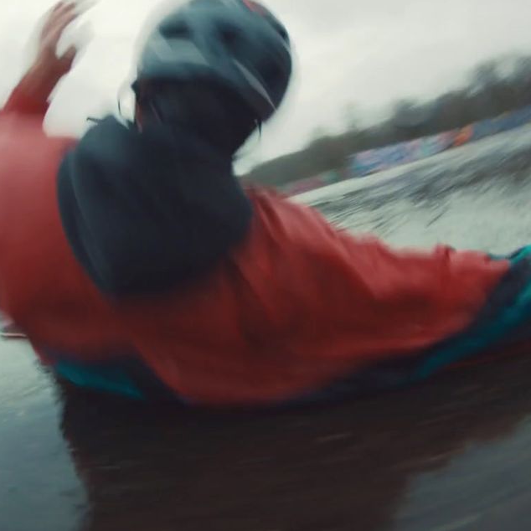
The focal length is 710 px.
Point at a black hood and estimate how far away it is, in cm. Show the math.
Pixel: (148, 206)
Edges: (57, 185), (246, 230)
Apparent size = sqrt((246 - 57)**2 + (230 - 185)**2) = 194 px
Actual size ~ 27.2 cm
Distance = focal length * actual size / apparent size = 710 * 27.2 / 194 = 99.5 cm
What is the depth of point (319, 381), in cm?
115.2
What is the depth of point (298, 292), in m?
1.073
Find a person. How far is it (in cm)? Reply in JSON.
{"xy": [254, 256], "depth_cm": 106.0}
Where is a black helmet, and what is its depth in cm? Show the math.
Pixel: (222, 51)
Edges: (148, 38), (291, 63)
Apparent size = sqrt((291 - 148)**2 + (63 - 38)**2) = 145 px
Actual size ~ 20.5 cm
Distance = focal length * actual size / apparent size = 710 * 20.5 / 145 = 100.4 cm
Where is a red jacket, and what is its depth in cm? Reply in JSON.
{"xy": [254, 293], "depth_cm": 106.4}
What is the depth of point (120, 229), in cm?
98.0
